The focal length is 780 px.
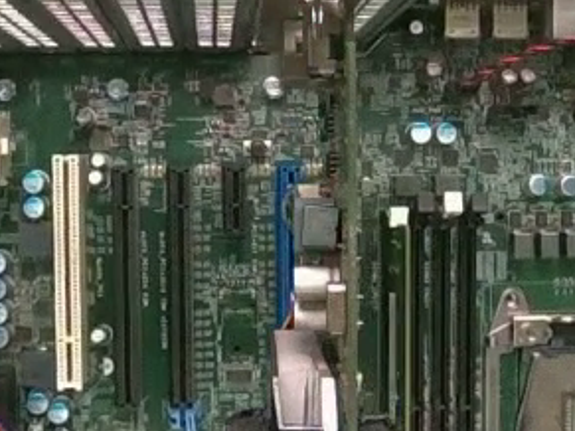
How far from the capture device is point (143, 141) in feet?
0.963

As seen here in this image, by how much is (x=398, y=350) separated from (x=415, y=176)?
0.221 feet

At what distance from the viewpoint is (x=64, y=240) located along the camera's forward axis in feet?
0.919

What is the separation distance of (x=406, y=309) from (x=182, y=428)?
0.316ft

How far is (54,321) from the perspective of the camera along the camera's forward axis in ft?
0.958

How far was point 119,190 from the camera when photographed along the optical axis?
0.934 feet

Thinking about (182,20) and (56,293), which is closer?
(182,20)

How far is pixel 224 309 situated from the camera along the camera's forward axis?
0.979 feet

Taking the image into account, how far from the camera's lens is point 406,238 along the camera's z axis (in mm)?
283

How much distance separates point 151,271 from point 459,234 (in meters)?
0.119

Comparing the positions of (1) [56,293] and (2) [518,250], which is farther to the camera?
(2) [518,250]

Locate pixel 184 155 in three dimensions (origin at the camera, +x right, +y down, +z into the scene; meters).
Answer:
(-0.039, -0.023, 0.295)

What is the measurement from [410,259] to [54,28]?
0.152 meters

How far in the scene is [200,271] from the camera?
29.7 cm

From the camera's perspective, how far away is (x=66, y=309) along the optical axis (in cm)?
28.0

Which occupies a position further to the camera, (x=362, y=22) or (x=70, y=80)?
(x=70, y=80)

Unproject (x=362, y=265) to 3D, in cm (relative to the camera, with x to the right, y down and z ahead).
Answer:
(2.9, 1.9, 30.2)

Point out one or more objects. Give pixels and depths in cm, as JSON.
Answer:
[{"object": "gpu", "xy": [309, 406], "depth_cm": 14.0}, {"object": "motherboard", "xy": [206, 119], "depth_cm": 29.5}]
